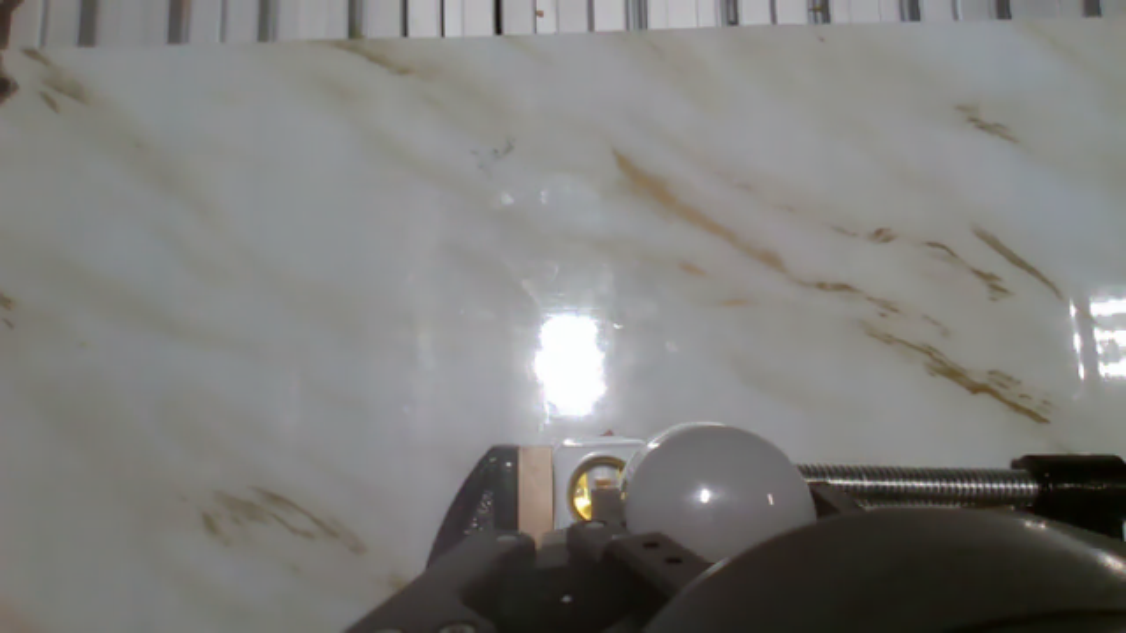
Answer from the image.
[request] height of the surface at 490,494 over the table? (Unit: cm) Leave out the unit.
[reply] 1.9
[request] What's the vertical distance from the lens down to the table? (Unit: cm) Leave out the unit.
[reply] 36.1
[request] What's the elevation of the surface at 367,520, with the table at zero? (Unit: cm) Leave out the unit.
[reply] 0.0
